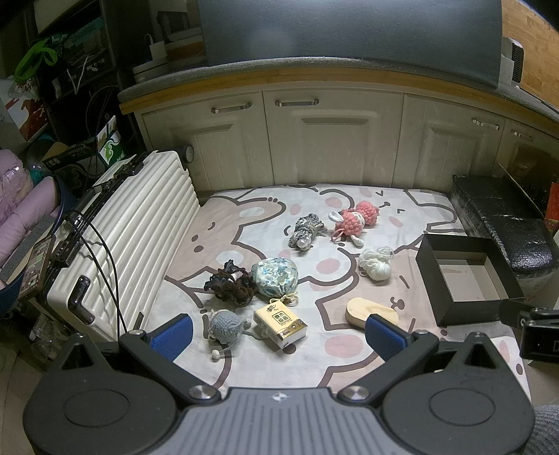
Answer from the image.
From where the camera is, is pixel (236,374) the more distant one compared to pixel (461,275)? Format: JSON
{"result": false}
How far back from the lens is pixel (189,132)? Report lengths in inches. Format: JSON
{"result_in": 25.2}
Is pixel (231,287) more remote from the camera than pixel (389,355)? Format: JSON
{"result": true}
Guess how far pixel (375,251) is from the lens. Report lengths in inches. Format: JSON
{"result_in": 18.8}
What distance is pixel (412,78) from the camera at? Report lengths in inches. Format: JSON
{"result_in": 17.3}
